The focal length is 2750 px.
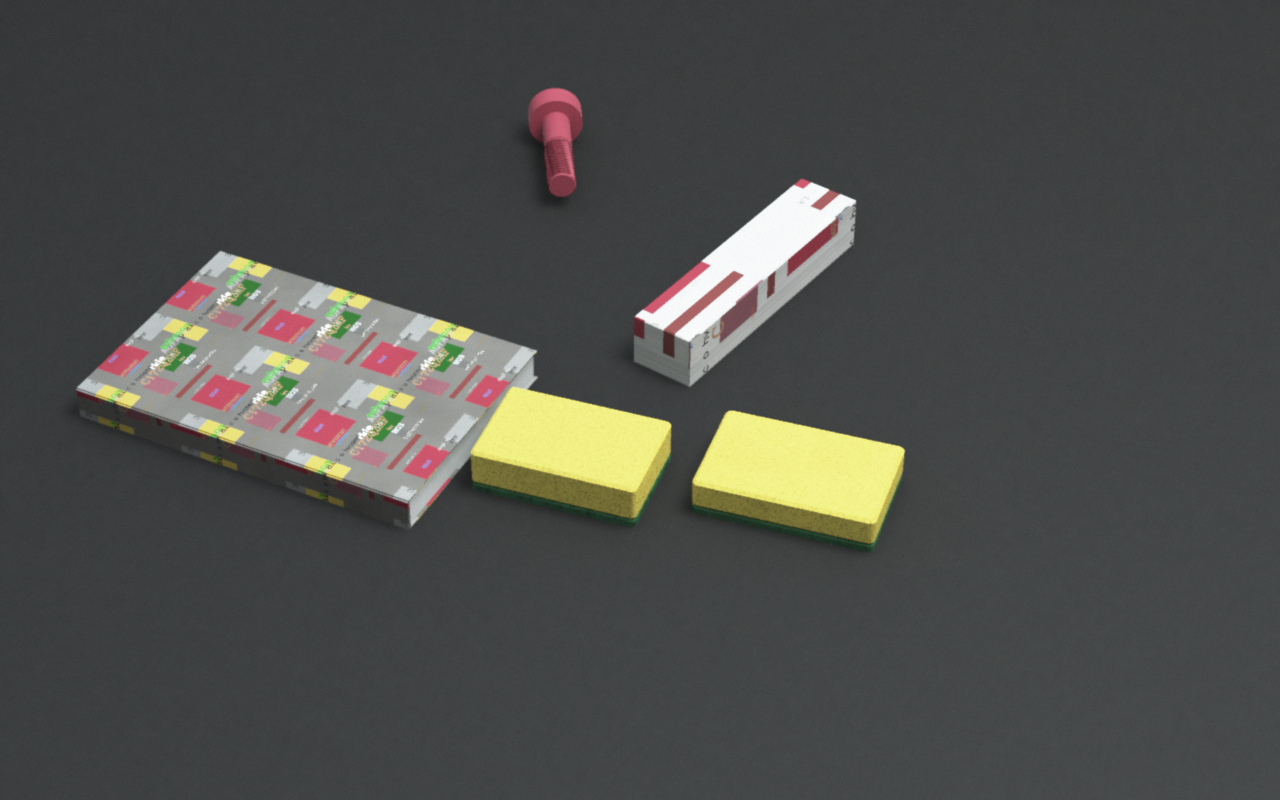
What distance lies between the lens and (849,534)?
1619 mm

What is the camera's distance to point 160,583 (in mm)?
1601

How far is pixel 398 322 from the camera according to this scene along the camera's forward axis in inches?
69.26

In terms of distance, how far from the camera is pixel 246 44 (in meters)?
2.061

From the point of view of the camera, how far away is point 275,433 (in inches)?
65.84

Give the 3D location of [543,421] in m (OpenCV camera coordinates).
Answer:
(-0.059, 0.013, 1.669)

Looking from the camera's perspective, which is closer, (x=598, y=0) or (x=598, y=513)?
(x=598, y=513)

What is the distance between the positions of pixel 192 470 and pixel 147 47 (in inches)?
19.53

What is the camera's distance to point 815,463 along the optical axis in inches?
64.88

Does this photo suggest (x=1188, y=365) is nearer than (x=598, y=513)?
No

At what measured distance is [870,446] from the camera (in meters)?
1.661

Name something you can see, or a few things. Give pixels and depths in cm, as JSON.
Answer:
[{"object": "box", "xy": [743, 282], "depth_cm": 176.9}, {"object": "sponge", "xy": [798, 481], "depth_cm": 163.5}]

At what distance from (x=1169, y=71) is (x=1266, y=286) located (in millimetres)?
268

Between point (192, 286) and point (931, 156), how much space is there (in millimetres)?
533

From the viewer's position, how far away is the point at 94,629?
1.570 metres

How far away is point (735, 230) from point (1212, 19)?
465mm

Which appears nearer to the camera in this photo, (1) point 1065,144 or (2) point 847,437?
(2) point 847,437

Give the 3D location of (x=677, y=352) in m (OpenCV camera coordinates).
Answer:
(0.024, -0.030, 1.734)
